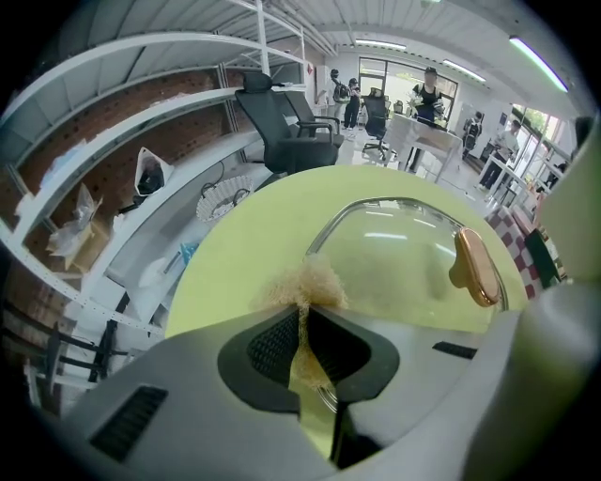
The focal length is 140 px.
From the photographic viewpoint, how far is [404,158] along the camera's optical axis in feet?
4.121

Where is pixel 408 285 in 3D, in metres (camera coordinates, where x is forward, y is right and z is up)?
(0.135, 0.120, -0.055)

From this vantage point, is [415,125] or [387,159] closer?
[415,125]

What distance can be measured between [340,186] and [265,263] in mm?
197

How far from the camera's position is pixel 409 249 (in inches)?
6.42

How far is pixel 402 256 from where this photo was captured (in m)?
0.158

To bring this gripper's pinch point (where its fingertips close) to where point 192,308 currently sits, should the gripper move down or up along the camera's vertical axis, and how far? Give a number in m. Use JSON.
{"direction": "down", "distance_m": 0.029}

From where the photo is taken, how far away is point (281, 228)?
197 mm

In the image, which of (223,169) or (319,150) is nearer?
(319,150)

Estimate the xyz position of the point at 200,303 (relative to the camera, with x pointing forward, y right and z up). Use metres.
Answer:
(0.133, -0.115, -0.076)

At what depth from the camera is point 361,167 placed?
305 millimetres

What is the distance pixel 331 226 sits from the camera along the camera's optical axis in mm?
184

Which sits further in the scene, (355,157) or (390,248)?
(355,157)

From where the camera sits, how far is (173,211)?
3.704 ft

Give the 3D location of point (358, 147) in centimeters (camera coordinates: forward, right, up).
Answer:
(253.6, 115.8, 184.0)

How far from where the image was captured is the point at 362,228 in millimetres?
188

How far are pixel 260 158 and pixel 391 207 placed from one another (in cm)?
205.3

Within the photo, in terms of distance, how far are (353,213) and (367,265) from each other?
0.085m

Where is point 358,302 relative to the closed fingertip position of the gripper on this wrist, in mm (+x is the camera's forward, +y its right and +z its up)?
(20, 49, -12)

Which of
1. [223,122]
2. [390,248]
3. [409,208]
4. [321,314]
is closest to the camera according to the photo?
[321,314]

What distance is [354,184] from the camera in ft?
0.855

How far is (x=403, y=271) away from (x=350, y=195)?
15.1 centimetres

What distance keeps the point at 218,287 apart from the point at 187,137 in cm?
175.9

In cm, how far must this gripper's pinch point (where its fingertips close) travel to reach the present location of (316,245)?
7.1

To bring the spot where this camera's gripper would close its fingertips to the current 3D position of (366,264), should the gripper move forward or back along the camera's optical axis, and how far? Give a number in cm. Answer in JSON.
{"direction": "forward", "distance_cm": 4.5}

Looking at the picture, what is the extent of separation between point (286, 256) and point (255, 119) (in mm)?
1119

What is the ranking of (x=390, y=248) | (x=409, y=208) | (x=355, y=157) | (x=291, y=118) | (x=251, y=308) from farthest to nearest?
(x=355, y=157) → (x=291, y=118) → (x=409, y=208) → (x=390, y=248) → (x=251, y=308)
